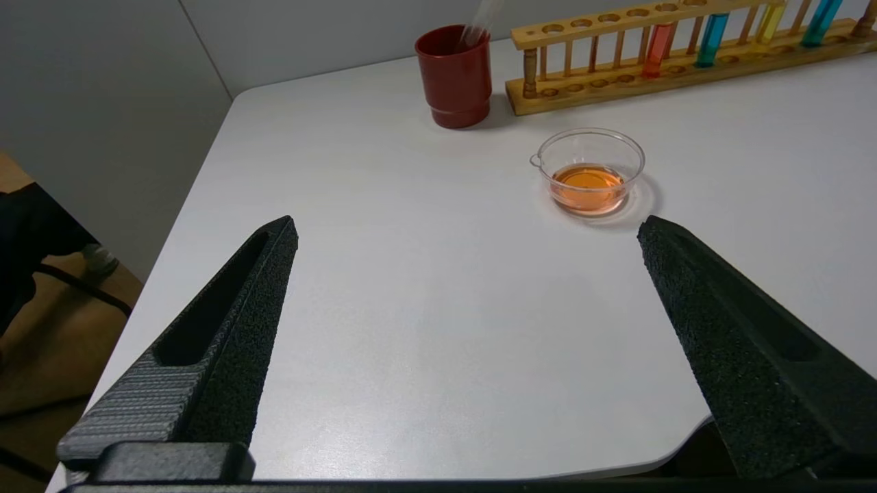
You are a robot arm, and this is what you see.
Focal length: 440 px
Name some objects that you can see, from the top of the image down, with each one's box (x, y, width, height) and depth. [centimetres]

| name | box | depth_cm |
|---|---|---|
| wooden test tube rack | [506, 0, 371, 116] | 52.3 |
| test tube | [695, 12, 34, 56] | 45.6 |
| test tube | [642, 23, 31, 55] | 46.4 |
| red cup | [415, 25, 77, 103] | 47.2 |
| glass dish | [530, 128, 115, 88] | 41.3 |

